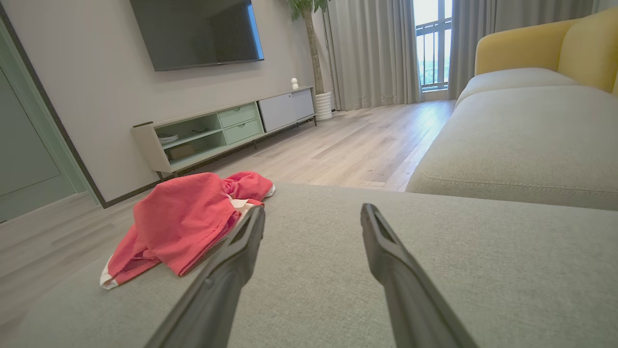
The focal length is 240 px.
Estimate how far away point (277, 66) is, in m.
2.98
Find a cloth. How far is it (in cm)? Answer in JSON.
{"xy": [187, 214], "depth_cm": 35.6}
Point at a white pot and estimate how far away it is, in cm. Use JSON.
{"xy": [322, 98], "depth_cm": 325.0}
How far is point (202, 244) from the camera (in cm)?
31.7
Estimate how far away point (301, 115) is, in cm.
288.5
